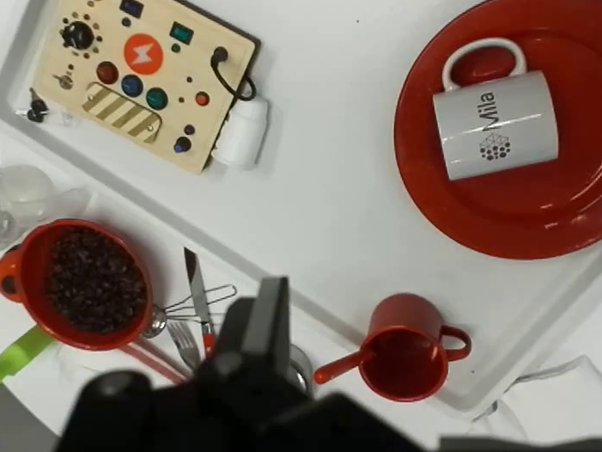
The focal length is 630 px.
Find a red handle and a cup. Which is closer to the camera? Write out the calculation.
Red handle: at (340, 366), depth: about 59.9 cm
Cup: at (496, 115), depth: about 53.7 cm
Compare the depths: 53.7 < 59.9
Closer: cup
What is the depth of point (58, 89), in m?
0.666
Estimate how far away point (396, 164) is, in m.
0.644
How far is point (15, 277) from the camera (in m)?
0.718
